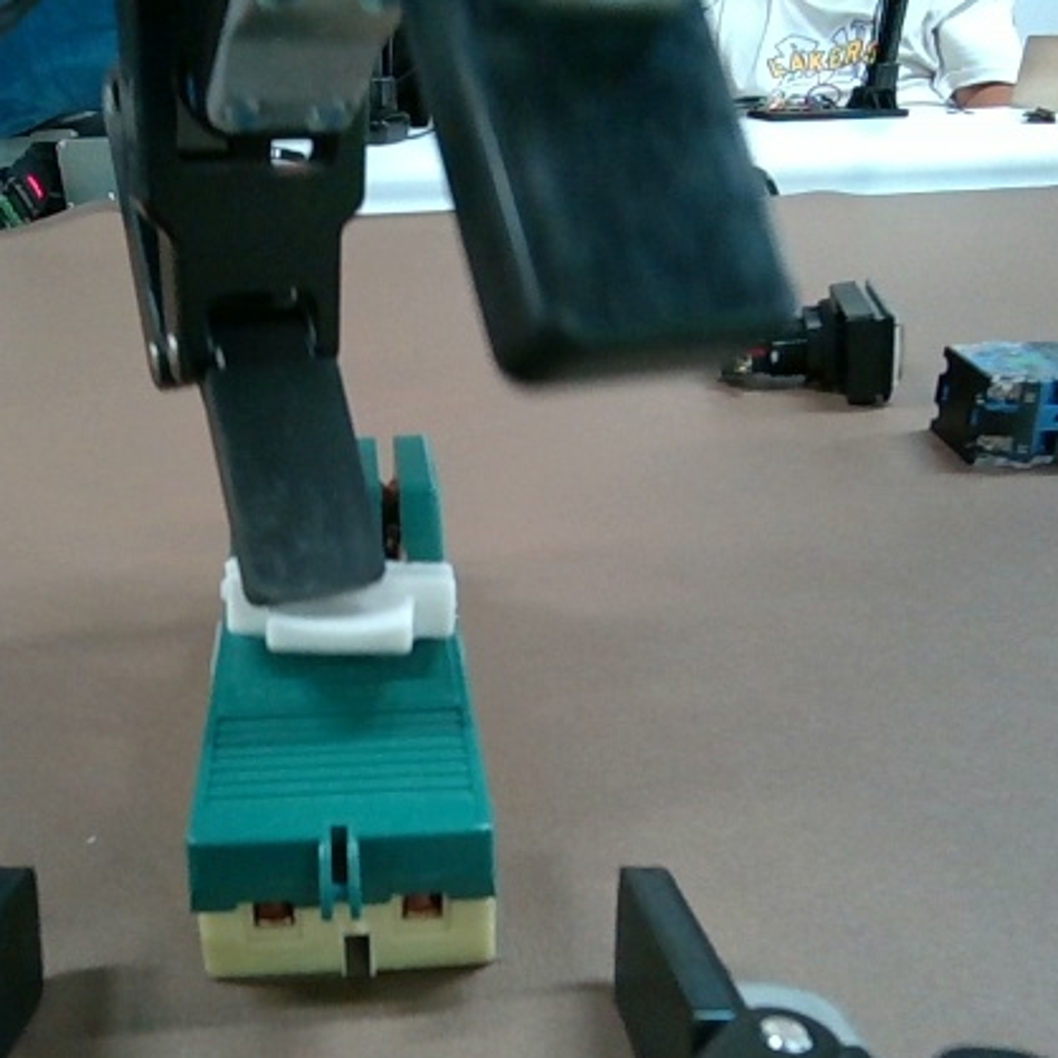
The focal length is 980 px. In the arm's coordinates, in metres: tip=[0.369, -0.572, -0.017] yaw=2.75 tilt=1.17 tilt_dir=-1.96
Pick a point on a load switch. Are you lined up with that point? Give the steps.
Load switch: pixel (345, 758)
Going straight down, the gripper lands at: (328, 926)
Offset right in the picture ~ 0.004 m
Offset up in the picture ~ 0.003 m
Picture right, in the arm's axes = (cos(yaw), sin(yaw)) = (cos(2.75), sin(2.75)) = (-0.924, 0.382)
Picture up, in the arm's axes = (-sin(yaw), cos(yaw)) = (-0.382, -0.924)
Move = offset right * picture right + offset up * picture up = 0.004 * (-0.924, 0.382) + 0.003 * (-0.382, -0.924) = (-0.005, -0.001) m
Target = tip + move = (0.369, -0.572) + (-0.005, -0.001) = (0.364, -0.573) m
Distance to move = sqrt((-0.005)**2 + (-0.001)**2) = 0.005 m
Lined up (within 0.02 m)? 0.005 < 0.02, so yes
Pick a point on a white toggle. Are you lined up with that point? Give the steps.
White toggle: pixel (337, 611)
Going straight down, the gripper lands at: (328, 926)
Offset right in the picture ~ 0.004 m
Offset up in the picture ~ 0.025 m
Picture right, in the arm's axes = (cos(yaw), sin(yaw)) = (cos(2.75), sin(2.75)) = (-0.924, 0.382)
Picture up, in the arm's axes = (-sin(yaw), cos(yaw)) = (-0.382, -0.924)
Move = offset right * picture right + offset up * picture up = 0.004 * (-0.924, 0.382) + 0.025 * (-0.382, -0.924) = (-0.013, -0.022) m
Target = tip + move = (0.369, -0.572) + (-0.013, -0.022) = (0.356, -0.594) m
Distance to move = sqrt((-0.013)**2 + (-0.022)**2) = 0.026 m
Lined up (within 0.02 m)? 0.026 >= 0.02, so no
